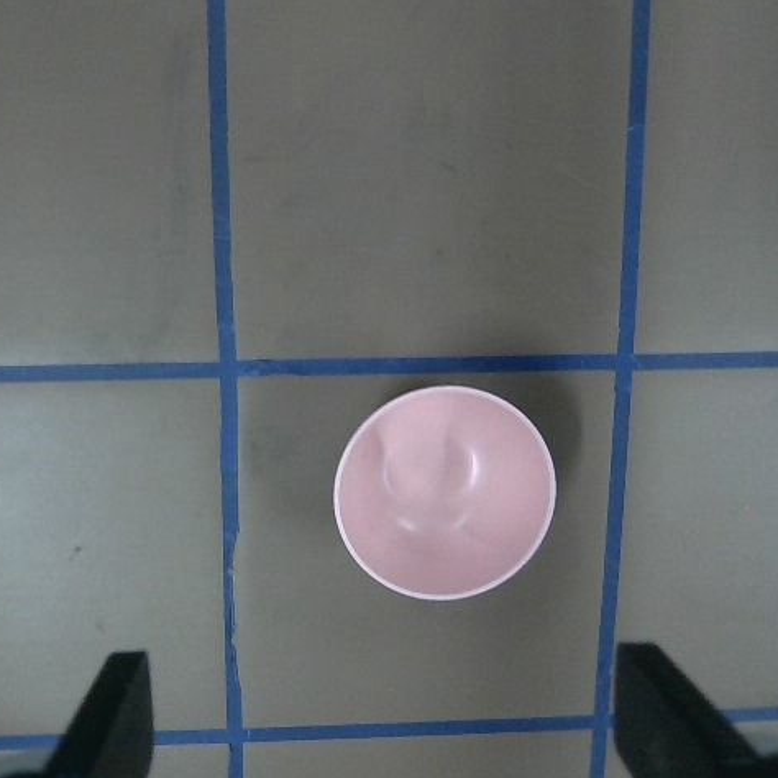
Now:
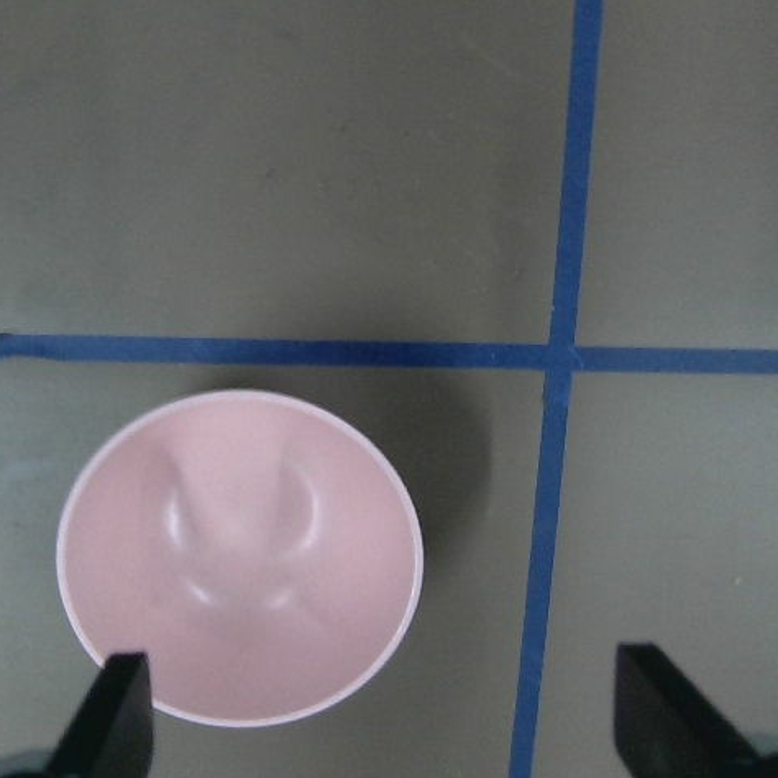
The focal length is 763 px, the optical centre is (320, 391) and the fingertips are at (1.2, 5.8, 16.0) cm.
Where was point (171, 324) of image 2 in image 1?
[375, 349]
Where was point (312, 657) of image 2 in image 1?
[478, 560]
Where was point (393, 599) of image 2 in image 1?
[533, 520]
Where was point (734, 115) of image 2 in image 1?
[730, 206]
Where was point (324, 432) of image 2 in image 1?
[485, 409]
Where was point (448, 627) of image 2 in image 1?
[556, 547]
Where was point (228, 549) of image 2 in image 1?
[413, 496]
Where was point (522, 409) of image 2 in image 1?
[601, 396]
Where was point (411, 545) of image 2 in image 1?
[547, 482]
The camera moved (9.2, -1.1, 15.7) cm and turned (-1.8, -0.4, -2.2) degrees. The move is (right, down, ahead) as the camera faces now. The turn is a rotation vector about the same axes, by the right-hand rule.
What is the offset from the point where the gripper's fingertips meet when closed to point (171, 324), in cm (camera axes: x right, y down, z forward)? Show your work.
In image 1: (375, 349)
Lens distortion: small
Corrected for the turn = (375, 349) rotated by (1.8, 0.4, 2.2) degrees = (383, 327)
Shift in x = 383 − 171 = 212 px
Pixels from centre = 383 − 320 = 63 px
Depth = (focal length × move right − pixels from centre × move ahead) / shift = (763 × 9.2 − 63 × 15.7) / 212 = (7019.6 − 989.1) / 212 = 6030.5 / 212 = 28.4 cm
Right of the camera = (x − centre x) × depth / focal length = (171 − 320) × 28.4 / 763 = -5.5 cm
Down from the camera = (y − centre y) × depth / focal length = (324 − 391) × 28.4 / 763 = -2.5 cm
From the fingertips = (right, down, depth) − fingertips = (-5.5, -2.5, 28.4) − (1.2, 5.8, 16.0) = (-6.7, -8.3, 12.4) cm
Is that point where the fingertips would close? no
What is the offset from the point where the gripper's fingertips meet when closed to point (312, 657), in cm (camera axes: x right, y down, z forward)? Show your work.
In image 1: (478, 560)
Lens distortion: small
Corrected for the turn = (478, 560) rotated by (1.8, 0.4, 2.2) degrees = (476, 541)
Shift in x = 476 − 312 = 164 px
Pixels from centre = 476 − 320 = 156 px
Depth = (focal length × move right − pixels from centre × move ahead) / shift = (763 × 9.2 − 156 × 15.7) / 164 = (7019.6 − 2449.2) / 164 = 4570.4 / 164 = 27.9 cm
Right of the camera = (x − centre x) × depth / focal length = (312 − 320) × 27.9 / 763 = -0.3 cm
Down from the camera = (y − centre y) × depth / focal length = (657 − 391) × 27.9 / 763 = 9.7 cm
From the fingertips = (right, down, depth) − fingertips = (-0.3, 9.7, 27.9) − (1.2, 5.8, 16.0) = (-1.5, 3.9, 11.9) cm
Is that point where the fingertips would close? no
